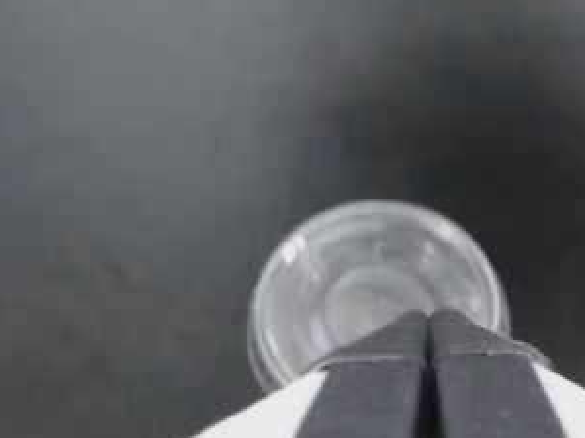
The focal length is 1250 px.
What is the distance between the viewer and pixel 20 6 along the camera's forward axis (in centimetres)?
30.2

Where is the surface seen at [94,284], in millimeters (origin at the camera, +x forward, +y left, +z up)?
(263, 40, -14)

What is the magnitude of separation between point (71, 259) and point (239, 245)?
35 millimetres

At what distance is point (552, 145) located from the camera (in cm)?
26.9

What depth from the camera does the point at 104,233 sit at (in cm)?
26.9

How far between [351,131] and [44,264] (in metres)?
0.071

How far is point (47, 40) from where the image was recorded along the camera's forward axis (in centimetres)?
29.7

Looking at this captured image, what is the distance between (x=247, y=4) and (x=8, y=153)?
6.4cm

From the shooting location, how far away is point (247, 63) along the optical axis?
0.945ft

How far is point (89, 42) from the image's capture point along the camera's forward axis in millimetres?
295

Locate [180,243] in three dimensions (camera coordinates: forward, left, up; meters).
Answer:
(0.266, 0.023, -0.005)

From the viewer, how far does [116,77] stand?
0.289m

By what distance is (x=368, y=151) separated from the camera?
272 mm

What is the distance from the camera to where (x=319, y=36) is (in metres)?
0.290

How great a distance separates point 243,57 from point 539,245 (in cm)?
8.1

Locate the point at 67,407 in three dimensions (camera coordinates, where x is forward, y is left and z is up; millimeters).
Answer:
(249, 44, -37)

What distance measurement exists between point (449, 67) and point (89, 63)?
8.1 centimetres

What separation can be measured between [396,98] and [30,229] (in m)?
0.083
